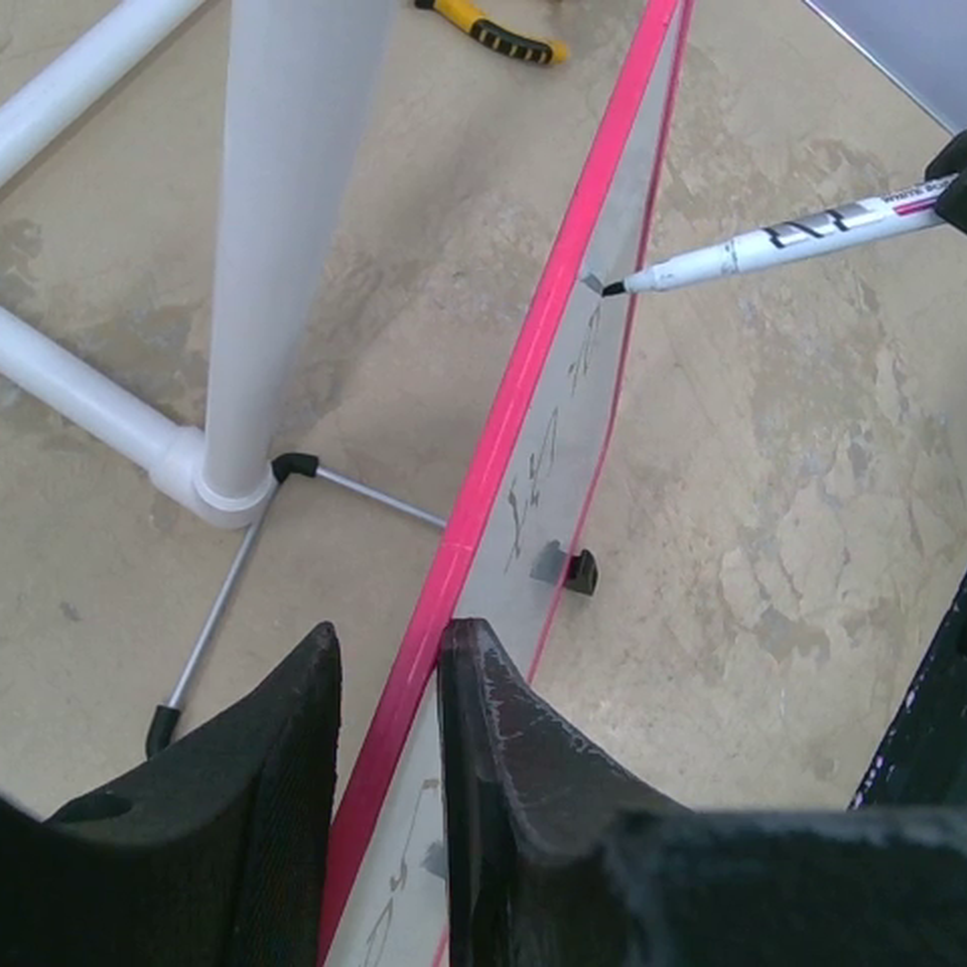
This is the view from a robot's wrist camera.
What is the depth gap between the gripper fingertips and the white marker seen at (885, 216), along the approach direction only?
101 mm

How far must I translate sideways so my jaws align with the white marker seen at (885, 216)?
110 mm to the right

